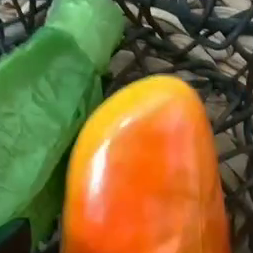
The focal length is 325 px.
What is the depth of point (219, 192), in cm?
10.6
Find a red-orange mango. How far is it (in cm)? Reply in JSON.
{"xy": [151, 213], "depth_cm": 9.9}
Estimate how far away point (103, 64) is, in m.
0.126
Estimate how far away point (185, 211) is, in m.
0.099
